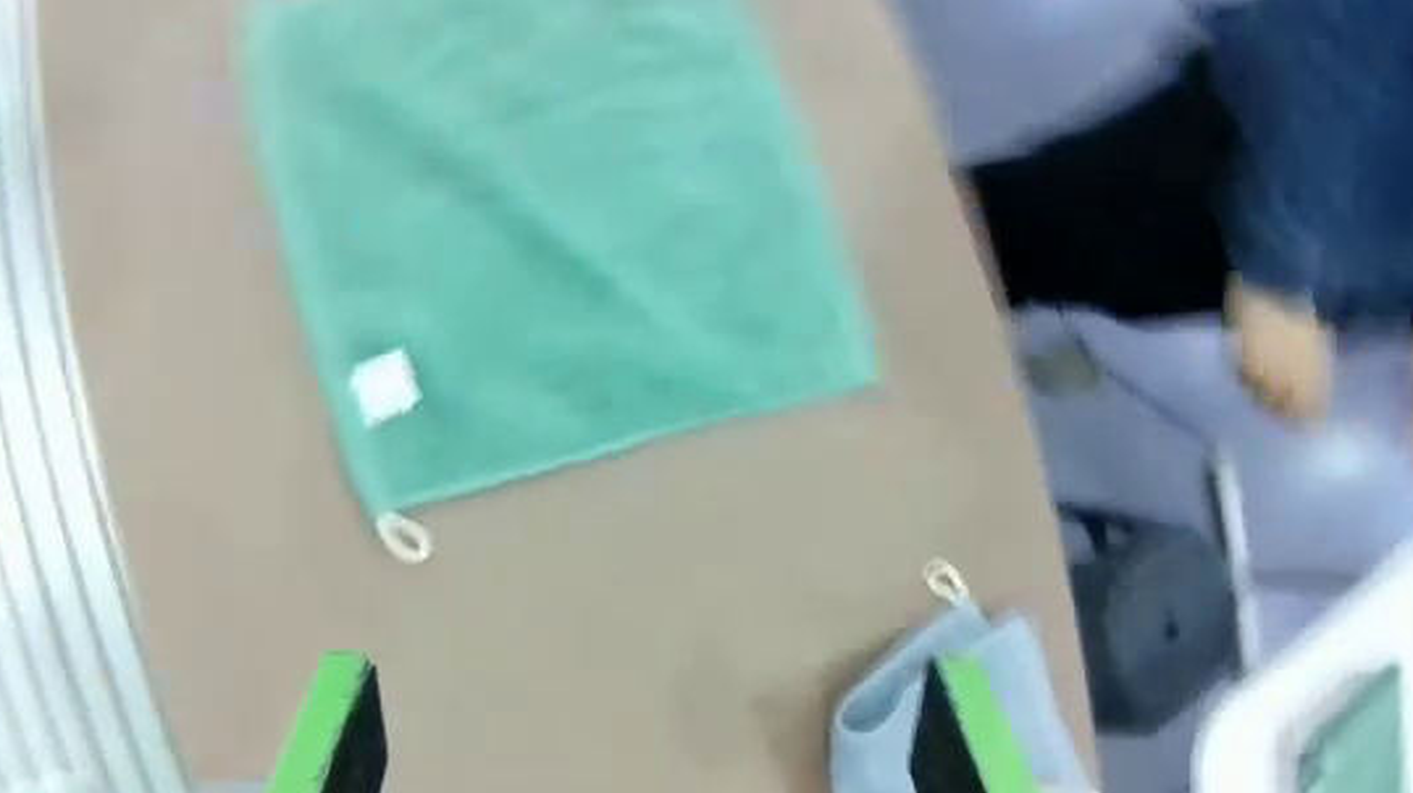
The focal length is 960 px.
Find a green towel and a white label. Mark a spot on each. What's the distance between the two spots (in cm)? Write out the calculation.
Green towel: at (563, 245), depth ≈ 56.3 cm
White label: at (387, 389), depth ≈ 53.2 cm
Offset in the image plane ≈ 13.2 cm
Depth offset = 56.3 − 53.2 = 3.1 cm
Total distance = √(offset in the image plane² + depth offset²) = √(13.2² + 3.1²) = 13.6 cm
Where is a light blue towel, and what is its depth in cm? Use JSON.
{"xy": [870, 739], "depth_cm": 54.2}
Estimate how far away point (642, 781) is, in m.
0.553
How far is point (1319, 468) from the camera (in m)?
1.922
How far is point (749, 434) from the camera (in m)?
0.587
